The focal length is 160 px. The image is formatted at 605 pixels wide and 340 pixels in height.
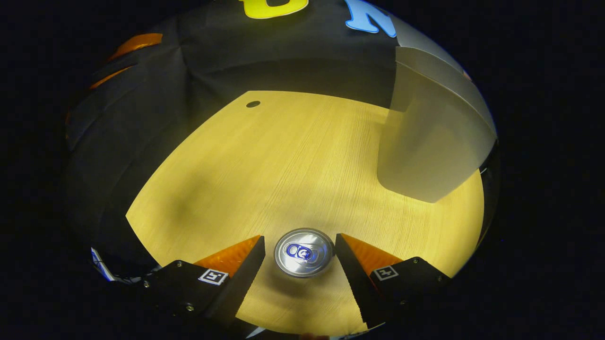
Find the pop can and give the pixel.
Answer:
(304, 252)

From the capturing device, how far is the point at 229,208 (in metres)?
0.241

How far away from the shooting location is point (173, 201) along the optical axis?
251 millimetres

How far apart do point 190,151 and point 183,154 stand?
0.032 m

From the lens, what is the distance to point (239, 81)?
0.462 meters

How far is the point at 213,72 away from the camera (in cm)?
39.3

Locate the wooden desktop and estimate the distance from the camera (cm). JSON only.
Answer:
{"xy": [283, 160], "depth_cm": 29.4}

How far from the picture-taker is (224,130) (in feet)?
1.214

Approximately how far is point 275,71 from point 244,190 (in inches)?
19.39

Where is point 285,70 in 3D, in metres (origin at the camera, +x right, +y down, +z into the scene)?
(-0.049, -0.422, 0.420)

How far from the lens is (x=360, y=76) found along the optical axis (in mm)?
363

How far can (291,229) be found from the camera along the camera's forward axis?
0.711 ft

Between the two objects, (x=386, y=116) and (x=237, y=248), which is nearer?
(x=237, y=248)

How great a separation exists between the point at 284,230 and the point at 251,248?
10.6 centimetres

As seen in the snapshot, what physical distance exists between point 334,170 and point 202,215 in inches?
10.58

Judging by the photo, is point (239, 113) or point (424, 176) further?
point (239, 113)

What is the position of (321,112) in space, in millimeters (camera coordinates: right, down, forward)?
(61, -192, 383)

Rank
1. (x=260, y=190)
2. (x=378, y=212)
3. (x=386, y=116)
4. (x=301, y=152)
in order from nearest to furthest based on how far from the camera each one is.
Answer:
(x=378, y=212), (x=260, y=190), (x=301, y=152), (x=386, y=116)

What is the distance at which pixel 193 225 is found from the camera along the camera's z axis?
221 mm
